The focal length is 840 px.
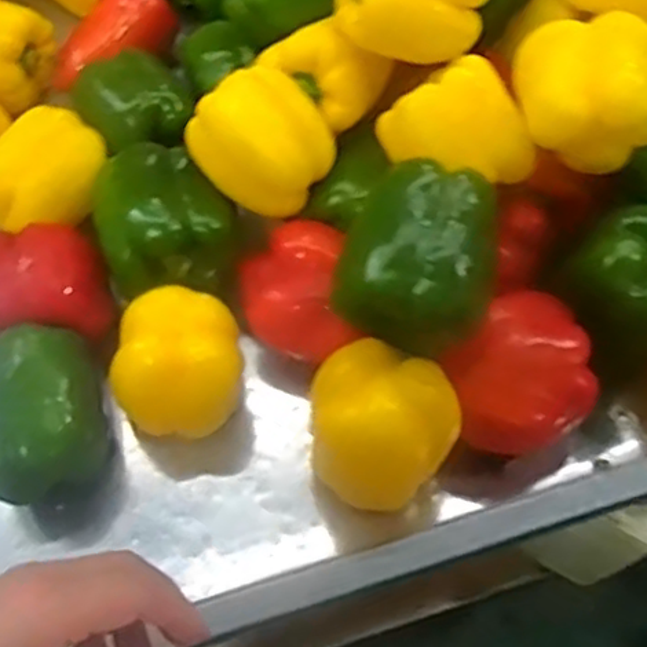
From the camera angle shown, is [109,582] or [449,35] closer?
[109,582]

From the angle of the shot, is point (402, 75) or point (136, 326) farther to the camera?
point (402, 75)

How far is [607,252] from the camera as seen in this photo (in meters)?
0.53

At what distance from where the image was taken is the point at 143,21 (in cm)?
69.4

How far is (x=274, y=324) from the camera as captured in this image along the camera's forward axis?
1.866ft

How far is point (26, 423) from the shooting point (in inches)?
20.14

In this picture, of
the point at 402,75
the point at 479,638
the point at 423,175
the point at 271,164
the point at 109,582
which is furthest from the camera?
the point at 479,638

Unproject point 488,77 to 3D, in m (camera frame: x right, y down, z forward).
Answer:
(0.107, -0.161, 0.551)

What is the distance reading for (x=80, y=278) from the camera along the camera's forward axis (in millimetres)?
574

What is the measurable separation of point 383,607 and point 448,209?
27.09 inches

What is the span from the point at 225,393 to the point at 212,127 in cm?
17.8

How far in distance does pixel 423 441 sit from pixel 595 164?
0.21m

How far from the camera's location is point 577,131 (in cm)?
53.4

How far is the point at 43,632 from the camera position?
1.131ft

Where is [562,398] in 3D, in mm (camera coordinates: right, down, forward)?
(149, 46, 549)

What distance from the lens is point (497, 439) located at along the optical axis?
0.56m

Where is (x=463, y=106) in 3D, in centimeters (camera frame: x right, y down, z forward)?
(8.9, -13.8, 53.7)

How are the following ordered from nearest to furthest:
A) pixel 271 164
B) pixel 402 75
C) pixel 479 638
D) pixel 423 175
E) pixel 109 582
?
pixel 109 582 → pixel 423 175 → pixel 271 164 → pixel 402 75 → pixel 479 638

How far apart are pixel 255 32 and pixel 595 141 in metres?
0.26

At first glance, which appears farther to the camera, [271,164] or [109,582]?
[271,164]

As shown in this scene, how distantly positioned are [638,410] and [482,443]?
0.585 feet

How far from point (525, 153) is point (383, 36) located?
0.395 ft

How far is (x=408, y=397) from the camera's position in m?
0.50
